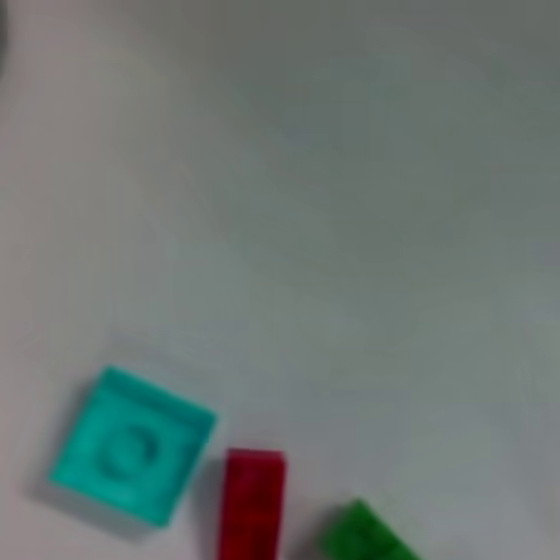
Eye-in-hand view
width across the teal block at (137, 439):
3 centimeters.
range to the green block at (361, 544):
20 centimeters.
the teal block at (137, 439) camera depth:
20 centimeters.
